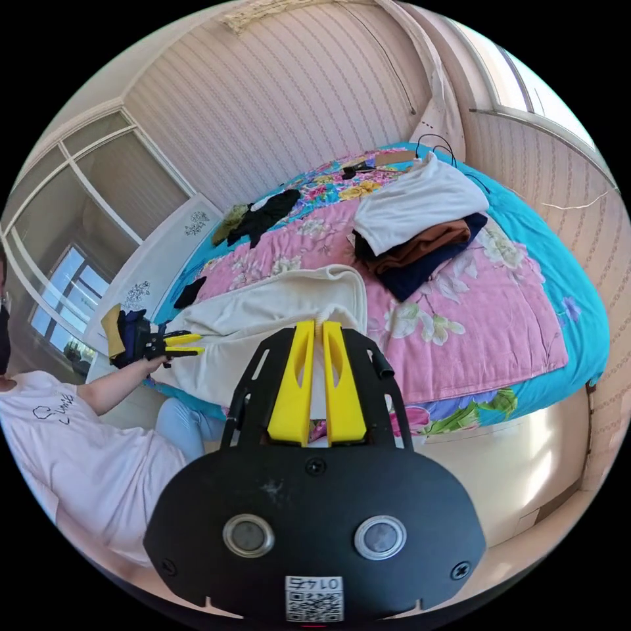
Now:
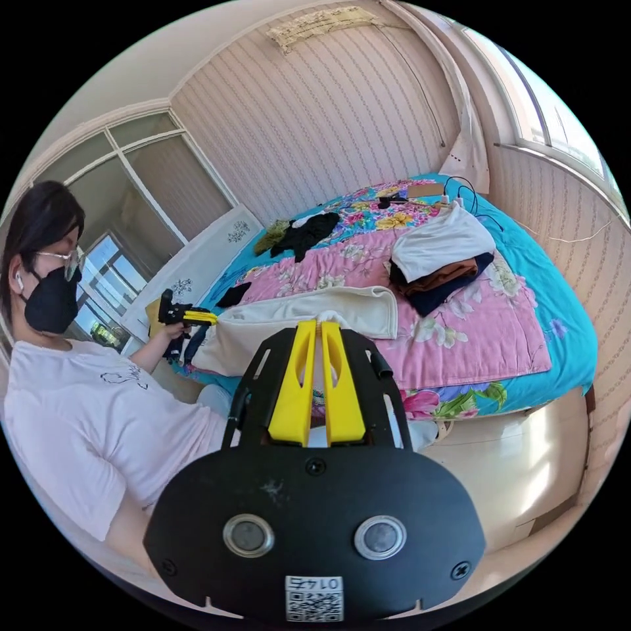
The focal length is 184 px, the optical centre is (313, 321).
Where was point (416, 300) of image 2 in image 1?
[390, 279]
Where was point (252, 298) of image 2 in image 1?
[205, 295]
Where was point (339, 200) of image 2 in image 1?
[301, 177]
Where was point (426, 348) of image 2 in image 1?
[409, 347]
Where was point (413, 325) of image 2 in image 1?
[388, 314]
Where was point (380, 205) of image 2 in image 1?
[344, 176]
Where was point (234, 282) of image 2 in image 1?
[192, 279]
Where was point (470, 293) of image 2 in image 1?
[461, 266]
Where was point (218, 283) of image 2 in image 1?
[177, 282]
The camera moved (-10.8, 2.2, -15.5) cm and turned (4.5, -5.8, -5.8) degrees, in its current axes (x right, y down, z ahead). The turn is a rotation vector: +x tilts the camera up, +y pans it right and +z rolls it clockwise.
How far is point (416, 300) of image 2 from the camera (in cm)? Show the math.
Match in image 1: (390, 279)
Lens distortion: too large to triangulate
Estimated depth ~ 58.0 cm
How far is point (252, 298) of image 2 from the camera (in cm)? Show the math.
Match in image 1: (205, 295)
Lens distortion: too large to triangulate
Estimated depth ~ 120.9 cm
